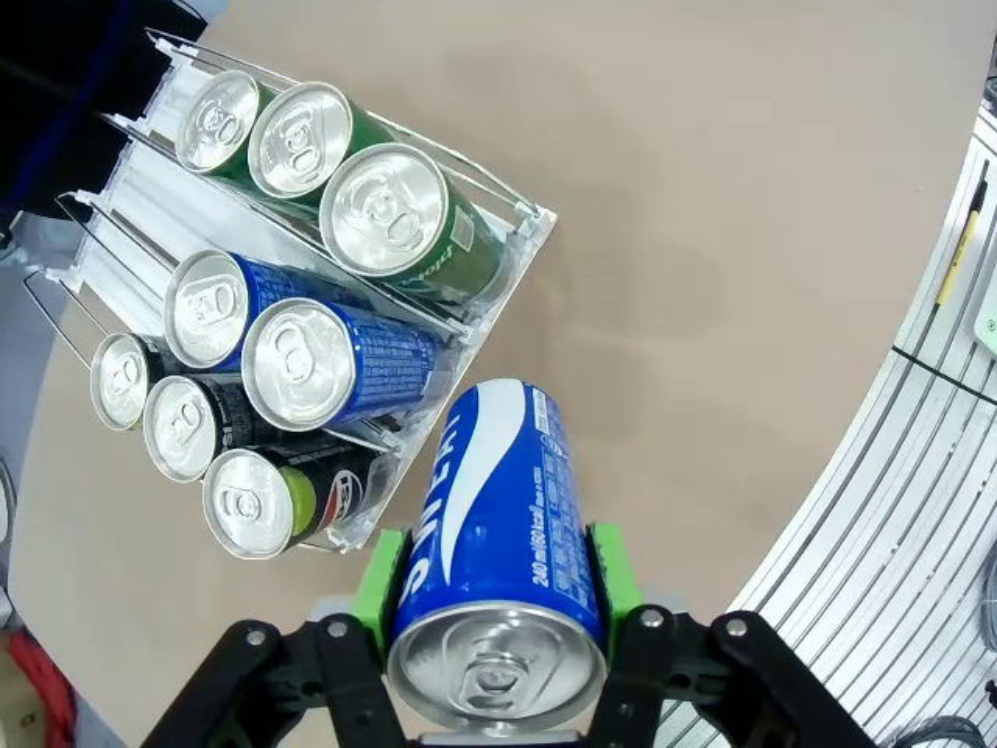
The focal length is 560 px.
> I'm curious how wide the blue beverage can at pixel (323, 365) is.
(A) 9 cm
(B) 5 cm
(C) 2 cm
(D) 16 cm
B
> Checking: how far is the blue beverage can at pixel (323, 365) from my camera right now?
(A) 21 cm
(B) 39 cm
A
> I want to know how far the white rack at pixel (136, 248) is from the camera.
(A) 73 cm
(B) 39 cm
B
